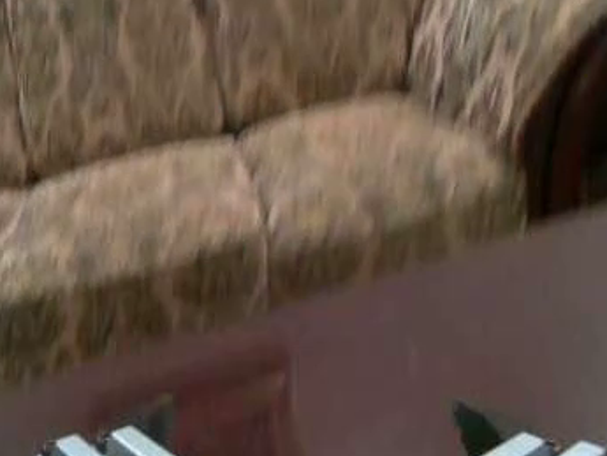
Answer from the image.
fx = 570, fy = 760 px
Q: For this image, determine the depth of the tabletop at <588, 321>. Use mm. Roughly is fine.
A: 628 millimetres
Q: For this image, determine the depth of the surface at <87, 228>. Use mm. Roughly is fine.
A: 1129 millimetres
Q: For this image, determine the depth of the surface at <280, 67>. Use mm. Roughly is fine.
A: 1607 millimetres
Q: For this image, determine the depth of the surface at <435, 264>. Use mm. Roughly is fine.
A: 758 millimetres
Q: For this image, determine the depth of the surface at <102, 2>. Use mm. Roughly is fine.
A: 1519 millimetres
Q: For this image, determine the depth of the surface at <361, 136>. Use mm. Roughly is fine.
A: 1391 millimetres
Q: When you look at this photo, can you tell me which of the two, the surface at <505, 113> or the surface at <482, 397>, is positioned farther away from the camera that took it?
A: The surface at <505, 113>
